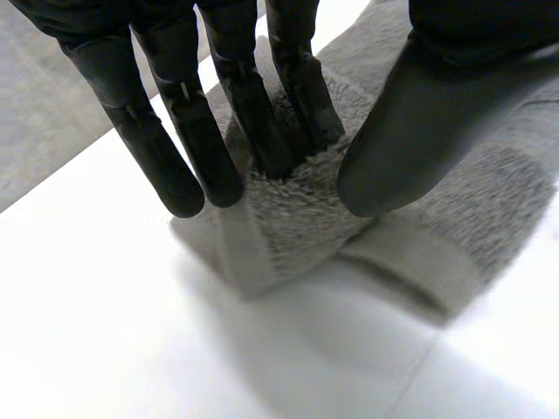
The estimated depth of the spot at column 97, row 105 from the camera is 515 millimetres.
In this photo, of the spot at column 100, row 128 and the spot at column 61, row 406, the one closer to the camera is the spot at column 61, row 406.
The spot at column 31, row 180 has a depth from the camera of 479 millimetres.
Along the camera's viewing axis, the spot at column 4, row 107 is 444 millimetres out.
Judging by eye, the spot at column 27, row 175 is 476 millimetres from the camera.
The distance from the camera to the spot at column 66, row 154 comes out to 502 millimetres.
